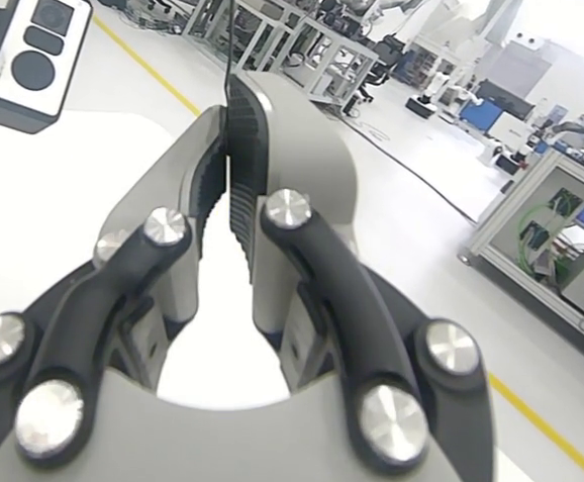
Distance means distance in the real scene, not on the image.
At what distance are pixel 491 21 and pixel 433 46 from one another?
2.532 feet

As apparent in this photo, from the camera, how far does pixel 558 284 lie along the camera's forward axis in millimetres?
3194

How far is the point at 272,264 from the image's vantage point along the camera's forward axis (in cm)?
9.2

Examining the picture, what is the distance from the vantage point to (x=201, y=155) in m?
0.10

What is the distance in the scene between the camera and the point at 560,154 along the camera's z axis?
3.00 m

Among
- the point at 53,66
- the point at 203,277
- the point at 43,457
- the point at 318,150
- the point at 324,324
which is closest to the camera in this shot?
the point at 43,457

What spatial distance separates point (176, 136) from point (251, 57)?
2.18 meters

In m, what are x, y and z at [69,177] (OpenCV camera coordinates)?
(-0.255, -0.070, 0.488)

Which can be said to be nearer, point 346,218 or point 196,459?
point 196,459

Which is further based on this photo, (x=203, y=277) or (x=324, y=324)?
(x=203, y=277)

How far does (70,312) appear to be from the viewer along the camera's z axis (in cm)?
7.0

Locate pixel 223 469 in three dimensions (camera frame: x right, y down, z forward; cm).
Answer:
(-0.9, 2.5, 6.2)

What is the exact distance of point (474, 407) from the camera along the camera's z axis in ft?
0.25

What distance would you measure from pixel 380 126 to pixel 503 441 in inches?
149.70

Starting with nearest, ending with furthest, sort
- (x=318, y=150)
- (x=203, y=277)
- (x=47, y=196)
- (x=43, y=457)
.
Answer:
(x=43, y=457), (x=318, y=150), (x=47, y=196), (x=203, y=277)

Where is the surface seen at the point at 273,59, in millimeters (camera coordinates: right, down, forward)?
(-171, -1740, 4097)

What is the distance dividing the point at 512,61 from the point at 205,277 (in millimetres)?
6670

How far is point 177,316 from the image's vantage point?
0.09 m

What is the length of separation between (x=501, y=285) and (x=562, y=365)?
617mm

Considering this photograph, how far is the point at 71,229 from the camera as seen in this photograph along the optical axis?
1.434ft

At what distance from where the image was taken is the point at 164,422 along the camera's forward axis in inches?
2.54

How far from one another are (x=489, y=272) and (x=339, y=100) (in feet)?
6.90

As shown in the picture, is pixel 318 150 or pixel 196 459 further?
pixel 318 150
